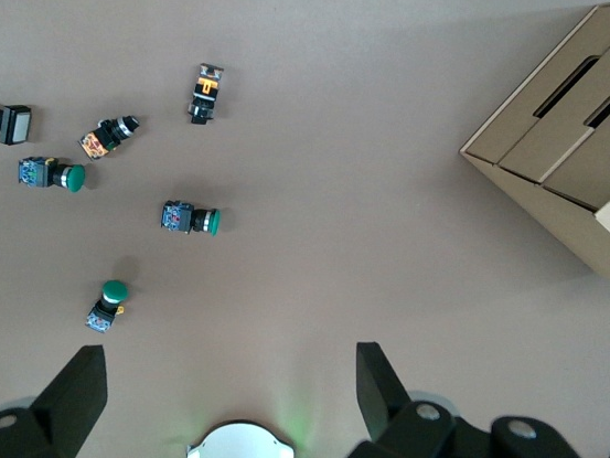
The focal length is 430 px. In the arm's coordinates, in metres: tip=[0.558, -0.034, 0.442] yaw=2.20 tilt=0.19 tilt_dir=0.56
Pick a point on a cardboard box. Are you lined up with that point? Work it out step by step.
Cardboard box: at (542, 148)
Where the gripper would land: (252, 141)
Gap right in the picture ~ 0.318 m
Gap up in the picture ~ 0.012 m
Picture right, in the arm's axes = (cos(yaw), sin(yaw)) = (cos(2.20), sin(2.20)) = (-0.589, 0.808)
Picture up, in the arm's axes = (-sin(yaw), cos(yaw)) = (-0.808, -0.589)
Move = gap right * picture right + gap up * picture up = 0.318 * (-0.589, 0.808) + 0.012 * (-0.808, -0.589) = (-0.197, 0.250) m
New position = tip + move = (0.558, -0.034) + (-0.197, 0.250) = (0.361, 0.216) m
Length of the move = sqrt((-0.197)**2 + 0.250**2) = 0.318 m
Lined up (within 0.02 m)? 0.318 >= 0.02, so no
